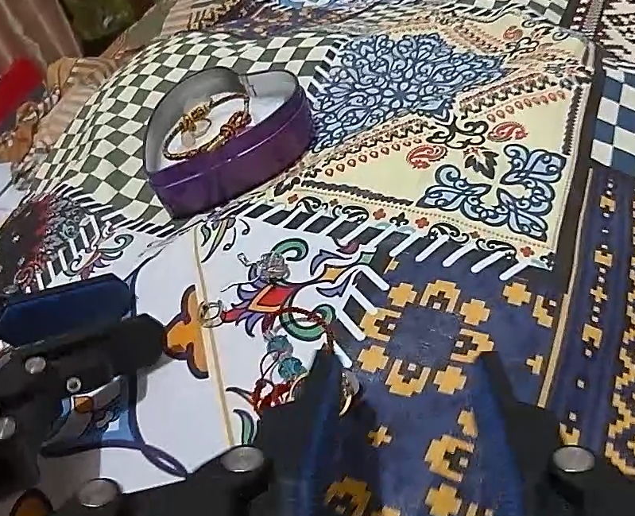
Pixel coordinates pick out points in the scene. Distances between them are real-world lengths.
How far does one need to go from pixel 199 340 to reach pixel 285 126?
132 millimetres

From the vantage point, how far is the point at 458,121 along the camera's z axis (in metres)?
0.214

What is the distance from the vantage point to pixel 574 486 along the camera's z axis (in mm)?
64

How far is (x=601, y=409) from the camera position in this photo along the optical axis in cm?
12.3

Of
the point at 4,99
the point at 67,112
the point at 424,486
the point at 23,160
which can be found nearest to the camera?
the point at 424,486

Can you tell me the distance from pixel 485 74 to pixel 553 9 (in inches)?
4.82

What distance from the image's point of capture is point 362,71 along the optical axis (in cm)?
29.7

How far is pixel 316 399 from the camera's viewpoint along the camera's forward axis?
0.099 meters

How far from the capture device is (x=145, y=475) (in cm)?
13.1

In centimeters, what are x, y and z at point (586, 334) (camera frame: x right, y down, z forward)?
(8.5, 2.5, 13.9)

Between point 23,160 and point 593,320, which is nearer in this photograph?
point 593,320

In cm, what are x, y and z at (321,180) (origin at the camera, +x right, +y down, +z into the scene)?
(0.1, -3.3, 20.5)

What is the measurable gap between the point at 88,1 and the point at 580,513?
186.5 centimetres

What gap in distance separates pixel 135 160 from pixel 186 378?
20.7 cm

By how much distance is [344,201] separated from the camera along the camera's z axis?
19.5cm

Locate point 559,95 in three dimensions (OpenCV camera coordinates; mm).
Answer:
(115, -79, 208)

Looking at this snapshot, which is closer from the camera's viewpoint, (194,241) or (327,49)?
(194,241)

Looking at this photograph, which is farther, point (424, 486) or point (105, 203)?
point (105, 203)

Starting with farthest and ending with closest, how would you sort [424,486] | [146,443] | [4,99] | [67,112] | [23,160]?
[4,99] > [67,112] > [23,160] > [146,443] > [424,486]

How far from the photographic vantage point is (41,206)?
11.76 inches

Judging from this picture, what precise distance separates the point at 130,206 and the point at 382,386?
217mm

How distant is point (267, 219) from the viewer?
0.662ft

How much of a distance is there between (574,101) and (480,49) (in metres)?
0.106
